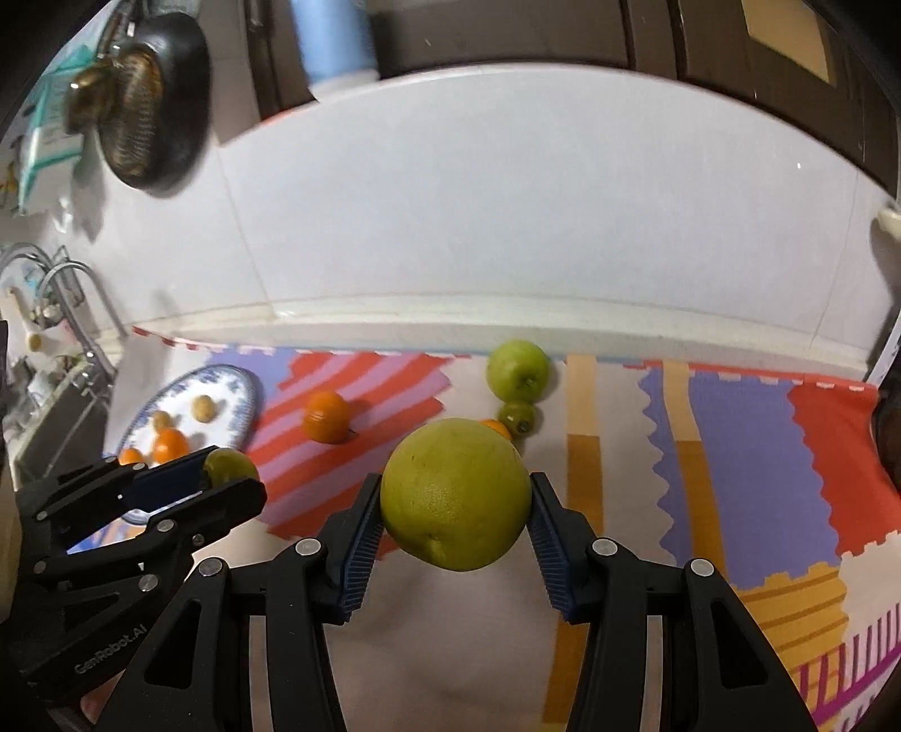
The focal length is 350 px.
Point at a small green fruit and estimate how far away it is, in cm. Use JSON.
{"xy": [517, 415], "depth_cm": 23.3}
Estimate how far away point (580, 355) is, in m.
0.28
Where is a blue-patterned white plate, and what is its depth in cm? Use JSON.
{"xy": [226, 384], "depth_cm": 32.6}
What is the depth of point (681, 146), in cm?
15.6
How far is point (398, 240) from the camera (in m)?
0.26
